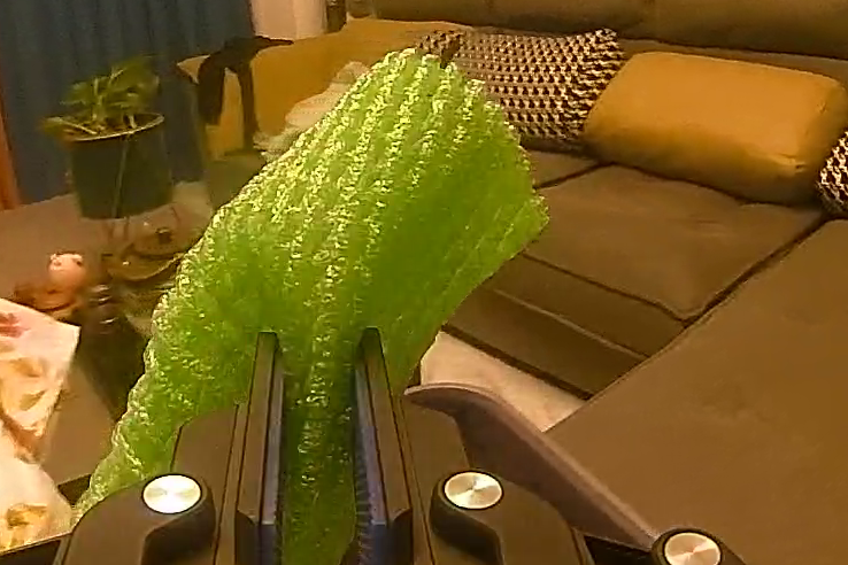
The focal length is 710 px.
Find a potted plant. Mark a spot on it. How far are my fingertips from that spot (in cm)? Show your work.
Where the fingertips would meet: pixel (325, 381), depth ≈ 12.9 cm
Potted plant: pixel (113, 136), depth ≈ 116.3 cm
Ahead = object depth - fingertip depth = 116.3 - 12.9 = 103.4 cm
Right of the fingertips ≈ -34.8 cm
Down from the fingertips ≈ -12.0 cm
Straight-line distance = sqrt(ahead^2 + right^2 + down^2) = sqrt(103.4^2 + (-34.8)^2 + (-12.0)^2) = 109.8 cm
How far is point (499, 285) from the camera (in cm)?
141.4
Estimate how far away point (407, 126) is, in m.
0.13
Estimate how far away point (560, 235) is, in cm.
133.8
